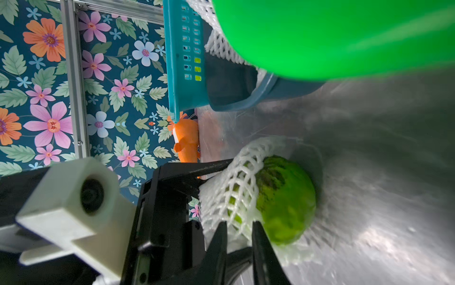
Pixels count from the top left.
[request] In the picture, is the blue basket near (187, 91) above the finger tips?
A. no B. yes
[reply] B.
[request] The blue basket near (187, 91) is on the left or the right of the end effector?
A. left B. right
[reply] A.
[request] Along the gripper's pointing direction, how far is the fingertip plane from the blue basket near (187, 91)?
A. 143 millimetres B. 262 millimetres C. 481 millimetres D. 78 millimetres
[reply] A.
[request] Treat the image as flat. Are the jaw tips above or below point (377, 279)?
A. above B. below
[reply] A.
